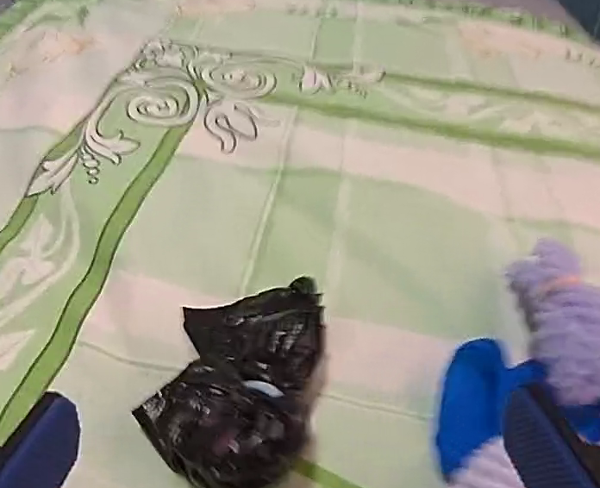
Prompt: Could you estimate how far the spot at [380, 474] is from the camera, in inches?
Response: 8.6 inches

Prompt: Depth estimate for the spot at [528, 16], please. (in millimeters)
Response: 774 millimeters

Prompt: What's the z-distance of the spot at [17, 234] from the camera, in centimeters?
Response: 31.2 centimeters

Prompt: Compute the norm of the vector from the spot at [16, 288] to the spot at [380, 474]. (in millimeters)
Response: 225 millimeters

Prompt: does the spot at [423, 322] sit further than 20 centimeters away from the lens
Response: yes

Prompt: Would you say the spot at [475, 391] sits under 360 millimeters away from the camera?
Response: yes

